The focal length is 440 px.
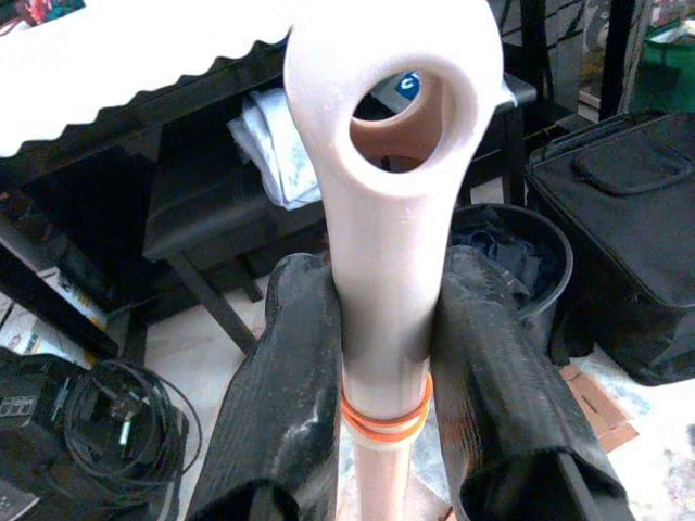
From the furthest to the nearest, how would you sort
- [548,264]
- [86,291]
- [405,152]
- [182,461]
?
[86,291] > [182,461] > [548,264] > [405,152]

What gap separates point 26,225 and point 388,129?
1162mm

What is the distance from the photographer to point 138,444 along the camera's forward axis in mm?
760

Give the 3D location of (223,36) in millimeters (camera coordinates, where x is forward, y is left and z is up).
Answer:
(590, 173, 295)

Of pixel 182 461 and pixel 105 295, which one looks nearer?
pixel 182 461

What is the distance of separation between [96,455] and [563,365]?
0.818 meters

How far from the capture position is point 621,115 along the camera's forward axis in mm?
945

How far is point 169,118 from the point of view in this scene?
63.6 centimetres

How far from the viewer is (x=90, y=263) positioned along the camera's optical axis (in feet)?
3.646

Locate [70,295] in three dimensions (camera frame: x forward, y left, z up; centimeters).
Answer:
(104.2, 67.1, -9.5)

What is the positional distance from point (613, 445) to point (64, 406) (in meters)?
0.872

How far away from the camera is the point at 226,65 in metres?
0.612

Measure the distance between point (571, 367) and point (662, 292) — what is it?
0.851 feet

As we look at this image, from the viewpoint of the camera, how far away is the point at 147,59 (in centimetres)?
58.4

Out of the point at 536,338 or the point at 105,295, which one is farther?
the point at 105,295

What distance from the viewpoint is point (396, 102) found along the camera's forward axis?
726 millimetres

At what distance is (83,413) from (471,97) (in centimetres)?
81.3

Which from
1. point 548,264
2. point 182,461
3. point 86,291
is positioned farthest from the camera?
point 86,291

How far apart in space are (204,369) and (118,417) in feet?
1.059

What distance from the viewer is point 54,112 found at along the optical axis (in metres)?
0.591

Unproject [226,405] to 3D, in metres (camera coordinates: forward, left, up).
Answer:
(0.062, 0.018, -0.021)

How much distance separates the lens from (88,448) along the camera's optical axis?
677mm

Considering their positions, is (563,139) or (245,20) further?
(563,139)
